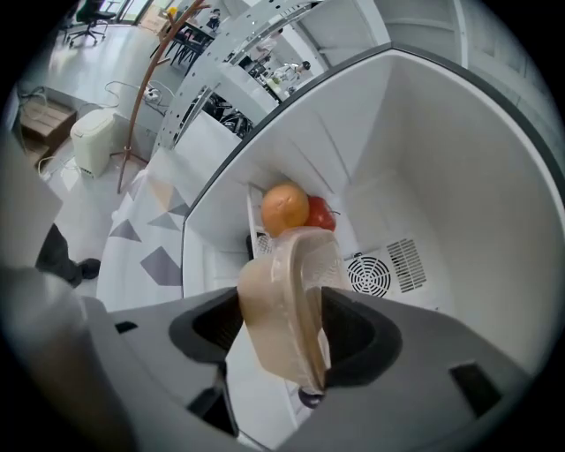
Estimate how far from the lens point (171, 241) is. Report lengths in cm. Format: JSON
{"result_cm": 25.2}
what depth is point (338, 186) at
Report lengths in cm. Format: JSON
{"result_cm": 24.0}
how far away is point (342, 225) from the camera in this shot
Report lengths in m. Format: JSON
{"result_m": 0.250}
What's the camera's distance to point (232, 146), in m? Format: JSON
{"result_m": 0.766}
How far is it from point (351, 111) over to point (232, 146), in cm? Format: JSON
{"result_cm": 85.6}
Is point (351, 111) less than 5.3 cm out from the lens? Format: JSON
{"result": false}
